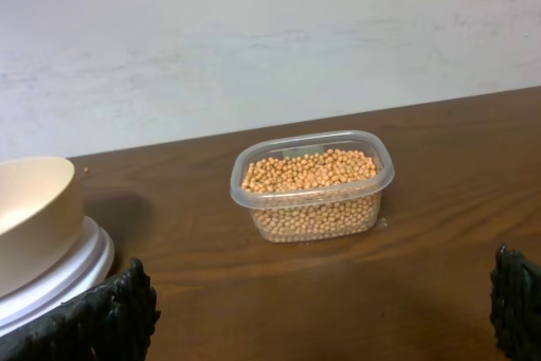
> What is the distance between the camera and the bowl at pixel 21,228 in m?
About 0.261 meters.
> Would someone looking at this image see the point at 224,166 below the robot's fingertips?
No.
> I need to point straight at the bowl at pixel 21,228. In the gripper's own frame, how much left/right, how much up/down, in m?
0.225 meters left, then 0.079 meters down.
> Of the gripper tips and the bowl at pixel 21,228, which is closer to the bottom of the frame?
The gripper tips.
